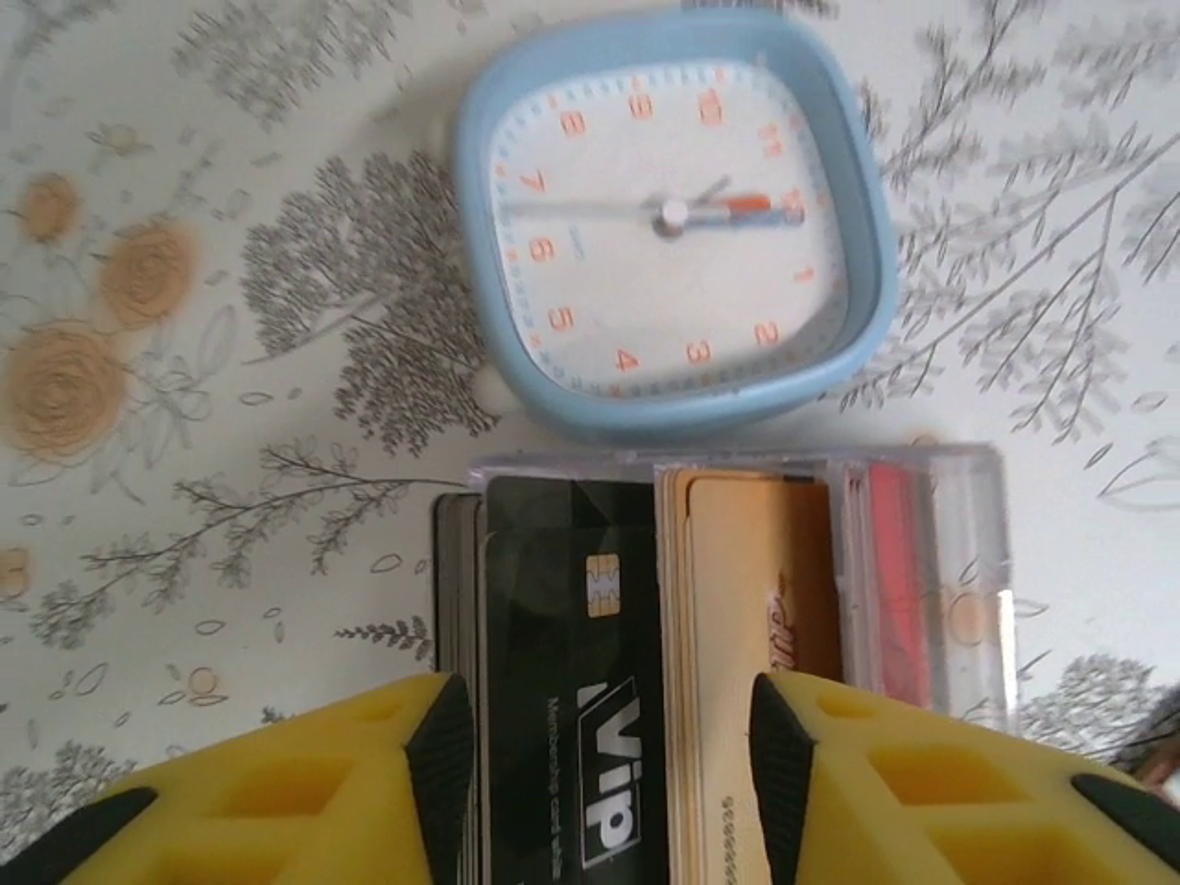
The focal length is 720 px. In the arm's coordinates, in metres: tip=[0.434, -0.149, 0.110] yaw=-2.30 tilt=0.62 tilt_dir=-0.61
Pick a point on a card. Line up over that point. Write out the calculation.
Card: at (576, 686)
Going straight down, the gripper lands at: (623, 670)
Gap right in the picture ≈ -0.008 m
Gap up in the picture ≈ -0.002 m
Picture right, in the arm's axes = (cos(yaw), sin(yaw)) = (cos(-2.30), sin(-2.30)) = (-0.666, -0.746)
Picture up, in the arm's axes = (-sin(yaw), cos(yaw)) = (0.746, -0.666)
Move = gap right × picture right + gap up × picture up = -0.008 × (-0.666, -0.746) + (-0.002) × (0.746, -0.666) = (0.004, 0.007) m
New position = tip + move = (0.434, -0.149) + (0.004, 0.007) = (0.438, -0.142) m
Distance to move = √(0.004² + 0.007²) = 0.008 m
Lined up already (within 0.02 m)? 0.008 < 0.02, so yes
